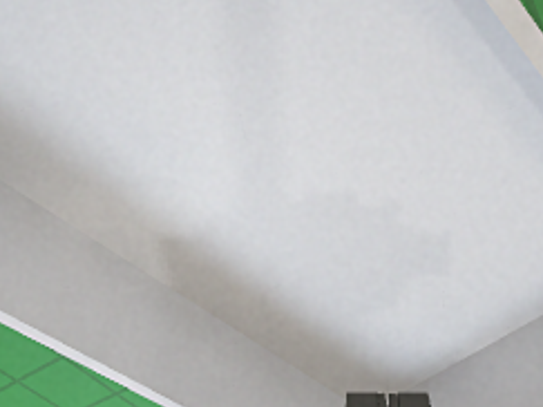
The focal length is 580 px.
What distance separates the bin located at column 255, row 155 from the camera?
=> 20.2 cm
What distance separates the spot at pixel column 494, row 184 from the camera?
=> 20.1 cm
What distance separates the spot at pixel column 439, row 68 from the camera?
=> 18.1 cm
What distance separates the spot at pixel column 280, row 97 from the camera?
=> 19.0 cm
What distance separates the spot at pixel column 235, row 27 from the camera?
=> 18.0 cm
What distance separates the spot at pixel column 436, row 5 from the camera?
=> 17.1 cm
